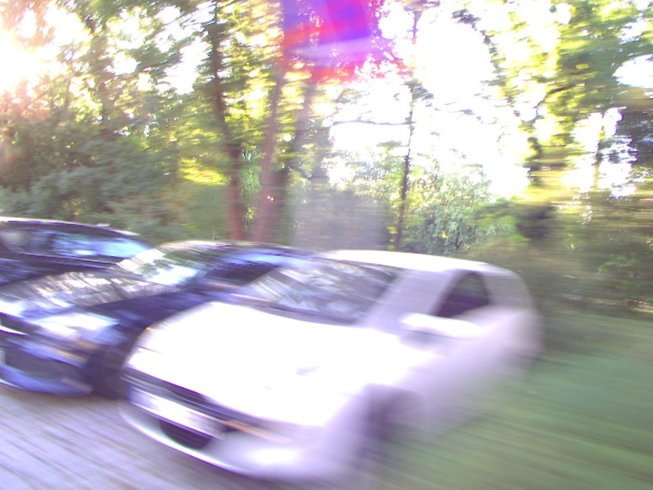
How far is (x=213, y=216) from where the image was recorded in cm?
1352

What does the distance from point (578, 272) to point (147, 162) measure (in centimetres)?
1511

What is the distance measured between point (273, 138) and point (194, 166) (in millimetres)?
9847

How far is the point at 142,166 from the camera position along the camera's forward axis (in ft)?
59.7

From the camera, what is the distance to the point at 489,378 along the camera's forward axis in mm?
4728

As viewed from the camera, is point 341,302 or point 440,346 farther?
point 440,346

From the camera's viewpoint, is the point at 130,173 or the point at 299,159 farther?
the point at 130,173

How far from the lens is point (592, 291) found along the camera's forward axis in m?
7.38

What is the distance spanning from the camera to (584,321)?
6645mm

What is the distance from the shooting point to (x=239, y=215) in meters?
11.7

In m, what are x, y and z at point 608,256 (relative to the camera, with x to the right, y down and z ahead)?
(3.71, 0.13, 6.81)

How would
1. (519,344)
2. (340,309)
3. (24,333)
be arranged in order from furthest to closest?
(519,344), (24,333), (340,309)

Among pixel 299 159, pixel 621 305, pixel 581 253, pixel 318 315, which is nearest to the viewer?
pixel 318 315

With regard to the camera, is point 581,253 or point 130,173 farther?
point 130,173

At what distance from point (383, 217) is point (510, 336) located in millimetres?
4402

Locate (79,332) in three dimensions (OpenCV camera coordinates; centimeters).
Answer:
(-198, 68, 461)

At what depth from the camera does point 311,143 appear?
10844 millimetres

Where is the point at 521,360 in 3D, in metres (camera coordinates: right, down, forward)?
(2.01, 1.13, 5.35)

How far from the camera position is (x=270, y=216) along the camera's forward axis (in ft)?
36.4

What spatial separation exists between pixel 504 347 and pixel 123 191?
47.4 feet

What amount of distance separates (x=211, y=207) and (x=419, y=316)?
10405mm

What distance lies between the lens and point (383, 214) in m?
8.81

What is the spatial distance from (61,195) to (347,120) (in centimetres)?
1913
